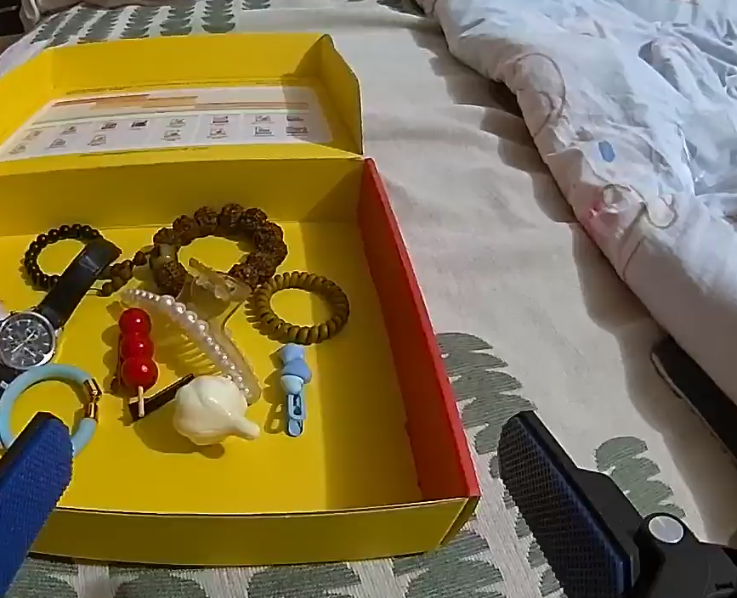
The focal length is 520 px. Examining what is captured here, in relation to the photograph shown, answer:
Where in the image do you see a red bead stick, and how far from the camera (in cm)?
(137, 358), 25.1 cm

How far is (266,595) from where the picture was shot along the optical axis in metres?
0.20

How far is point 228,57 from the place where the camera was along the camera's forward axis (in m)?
0.53

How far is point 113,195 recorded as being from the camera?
1.125 feet

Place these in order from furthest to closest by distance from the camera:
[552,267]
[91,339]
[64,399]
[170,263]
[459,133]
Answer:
[459,133], [552,267], [170,263], [91,339], [64,399]

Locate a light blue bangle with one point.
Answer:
(43,384)

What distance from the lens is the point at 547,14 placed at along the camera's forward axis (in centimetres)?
74.3

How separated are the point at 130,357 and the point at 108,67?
16.36 inches

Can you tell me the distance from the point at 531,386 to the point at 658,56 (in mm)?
644

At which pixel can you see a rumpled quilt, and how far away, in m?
(592, 6), 0.873 m

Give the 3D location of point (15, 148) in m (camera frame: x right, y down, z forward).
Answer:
(-0.289, -0.125, 0.352)

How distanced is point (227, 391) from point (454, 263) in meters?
0.20

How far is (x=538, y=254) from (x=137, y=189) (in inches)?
11.86

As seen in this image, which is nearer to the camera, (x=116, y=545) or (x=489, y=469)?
(x=116, y=545)

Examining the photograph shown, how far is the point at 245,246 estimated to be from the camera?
35.7cm

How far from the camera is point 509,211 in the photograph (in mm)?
420

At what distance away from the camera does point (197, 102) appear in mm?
451

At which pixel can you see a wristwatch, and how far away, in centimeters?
(24, 339), 25.4 centimeters

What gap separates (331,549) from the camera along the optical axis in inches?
7.81

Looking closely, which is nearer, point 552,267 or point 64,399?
point 64,399

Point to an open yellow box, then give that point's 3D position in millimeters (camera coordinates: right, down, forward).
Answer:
(260,533), at (-37, 88, 180)

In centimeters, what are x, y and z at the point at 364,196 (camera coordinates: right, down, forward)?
(-0.2, -7.2, 37.0)
